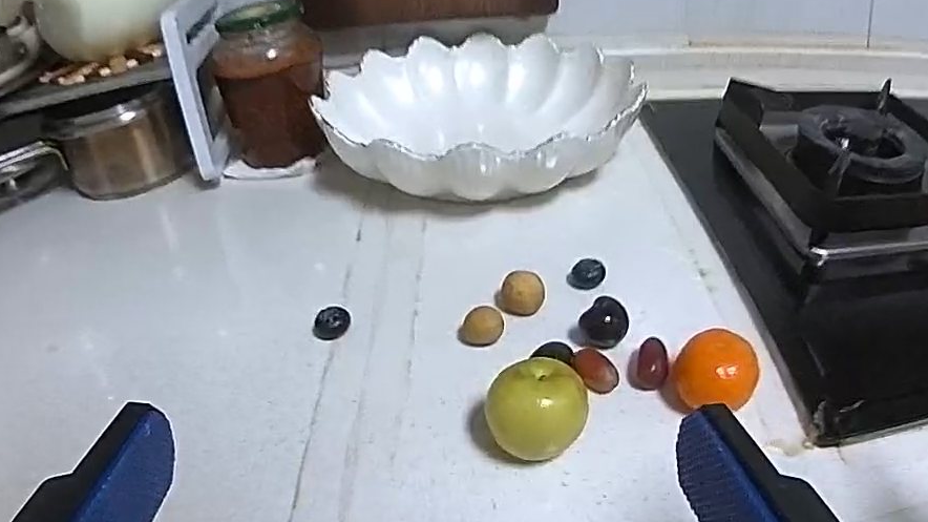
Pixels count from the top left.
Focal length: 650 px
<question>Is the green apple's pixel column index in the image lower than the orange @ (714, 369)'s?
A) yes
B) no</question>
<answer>A</answer>
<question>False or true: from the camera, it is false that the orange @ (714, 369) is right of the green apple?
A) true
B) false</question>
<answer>B</answer>
